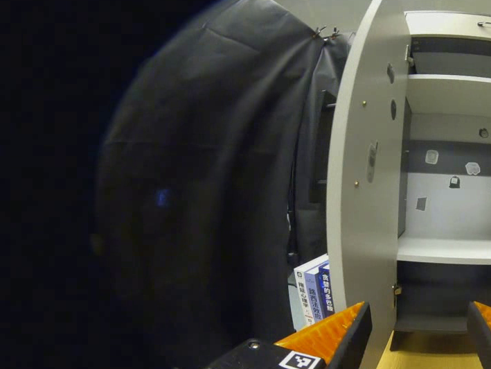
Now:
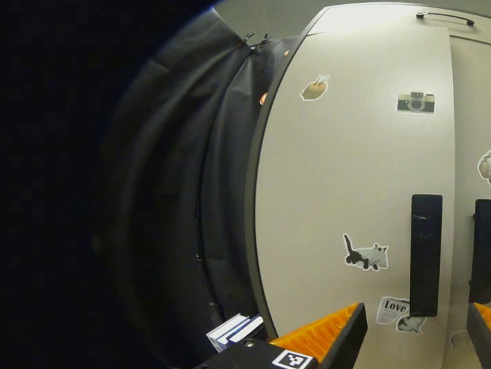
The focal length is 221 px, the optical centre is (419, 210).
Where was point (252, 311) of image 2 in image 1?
hidden
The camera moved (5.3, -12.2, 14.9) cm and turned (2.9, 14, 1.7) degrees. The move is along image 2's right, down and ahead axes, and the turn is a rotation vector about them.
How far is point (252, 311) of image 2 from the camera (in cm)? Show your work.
Same point in image 1: hidden, so can't triangulate
Depth by eye ≈ 50.9 cm
